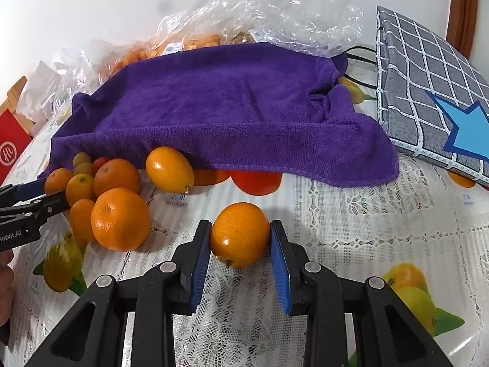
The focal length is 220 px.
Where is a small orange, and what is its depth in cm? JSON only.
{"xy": [239, 234], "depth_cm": 9.9}
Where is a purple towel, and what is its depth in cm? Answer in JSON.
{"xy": [221, 116], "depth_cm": 21.1}
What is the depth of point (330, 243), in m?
0.117
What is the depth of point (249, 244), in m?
0.098
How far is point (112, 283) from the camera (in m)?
0.060
